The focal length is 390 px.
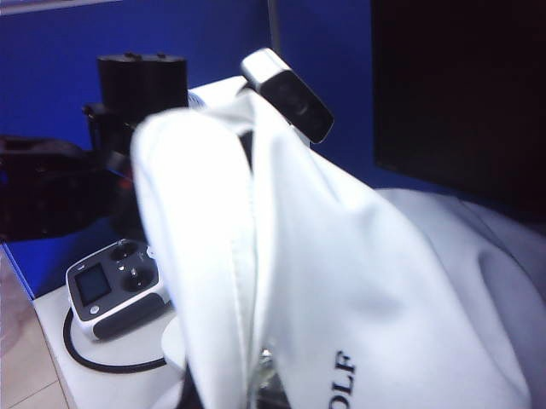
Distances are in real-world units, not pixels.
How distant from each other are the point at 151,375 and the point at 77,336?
15.1 cm

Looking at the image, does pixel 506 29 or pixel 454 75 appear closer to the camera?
pixel 506 29

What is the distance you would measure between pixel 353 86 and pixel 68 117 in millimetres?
483

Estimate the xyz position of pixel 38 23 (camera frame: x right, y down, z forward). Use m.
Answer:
(-0.338, -0.255, 0.549)

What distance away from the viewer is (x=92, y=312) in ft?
1.875

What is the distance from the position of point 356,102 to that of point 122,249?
0.492m

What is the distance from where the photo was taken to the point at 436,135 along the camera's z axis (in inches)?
17.96

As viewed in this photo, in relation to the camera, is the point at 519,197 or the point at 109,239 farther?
the point at 109,239

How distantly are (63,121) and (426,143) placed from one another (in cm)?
54.2

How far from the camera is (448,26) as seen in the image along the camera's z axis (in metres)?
0.391

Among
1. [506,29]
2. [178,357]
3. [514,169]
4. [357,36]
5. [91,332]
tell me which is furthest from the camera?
[357,36]

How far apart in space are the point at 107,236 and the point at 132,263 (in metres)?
0.128

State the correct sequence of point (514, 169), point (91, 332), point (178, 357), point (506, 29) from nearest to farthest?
point (506, 29)
point (514, 169)
point (178, 357)
point (91, 332)

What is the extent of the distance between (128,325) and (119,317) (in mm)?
29

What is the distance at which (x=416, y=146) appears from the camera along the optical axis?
1.582ft

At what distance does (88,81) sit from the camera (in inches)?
24.36

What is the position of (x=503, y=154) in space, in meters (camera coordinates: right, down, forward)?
(0.236, -0.051, 0.408)

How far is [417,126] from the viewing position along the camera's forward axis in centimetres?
46.9

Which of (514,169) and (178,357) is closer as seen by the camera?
(514,169)

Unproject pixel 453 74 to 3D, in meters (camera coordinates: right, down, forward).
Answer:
(0.184, -0.135, 0.409)

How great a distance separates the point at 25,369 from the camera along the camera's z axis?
4.630ft

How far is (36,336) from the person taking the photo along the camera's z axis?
5.043ft

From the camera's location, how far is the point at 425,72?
0.431 m
